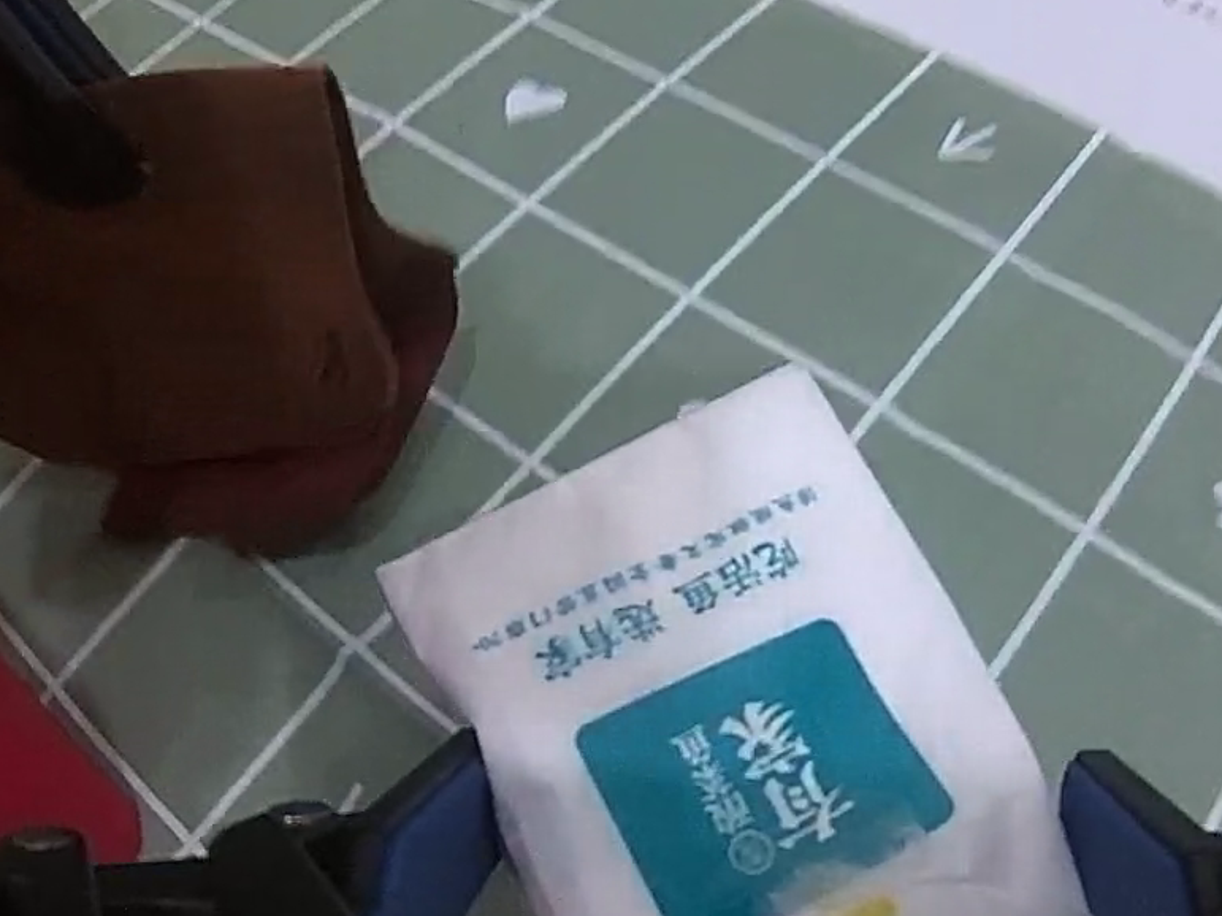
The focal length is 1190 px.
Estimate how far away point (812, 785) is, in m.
0.133
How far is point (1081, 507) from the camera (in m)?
0.222
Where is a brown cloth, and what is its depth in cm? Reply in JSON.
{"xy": [173, 303], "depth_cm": 18.2}
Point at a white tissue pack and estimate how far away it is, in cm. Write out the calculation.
Position in the image: (714, 732)
Edge pixels: (521, 879), (986, 667)
Apparent size = sqrt((986 - 521)^2 + (879 - 667)^2) = 511 px
Physical size: about 6.0 cm
Depth = focal length * physical size / apparent size = 1190 * 6.0 / 511 = 14.0 cm
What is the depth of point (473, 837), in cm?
12.5
